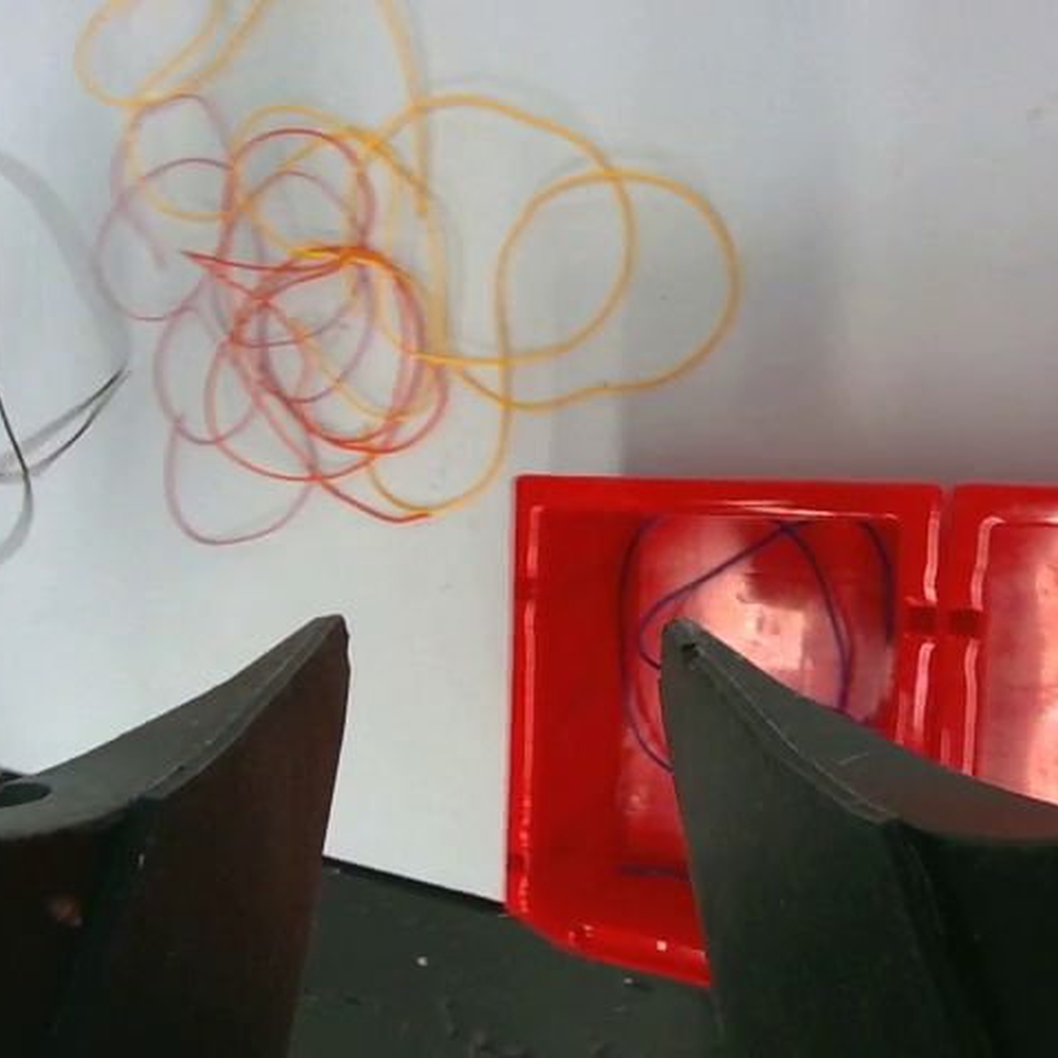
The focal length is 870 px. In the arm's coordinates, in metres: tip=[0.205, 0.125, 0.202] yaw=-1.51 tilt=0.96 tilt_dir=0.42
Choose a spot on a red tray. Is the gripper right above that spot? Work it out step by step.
Red tray: at (1010, 629)
Spot straight below the gripper: (739, 574)
Error right in the image ~ 0.085 m
Error up in the image ~ -0.016 m
Image right, in the arm's axes = (cos(yaw), sin(yaw)) = (cos(-1.51), sin(-1.51)) = (0.061, -0.998)
Image up, in the arm's axes = (-sin(yaw), cos(yaw)) = (0.998, 0.061)
Move = error right * image right + error up * image up = 0.085 * (0.061, -0.998) + (-0.016) * (0.998, 0.061) = (-0.011, -0.086) m
New position = tip + move = (0.205, 0.125) + (-0.011, -0.086) = (0.194, 0.039) m
Length of the move = sqrt((-0.011)**2 + (-0.086)**2) = 0.087 m
Lined up (within 0.02 m)? 0.087 >= 0.02, so no
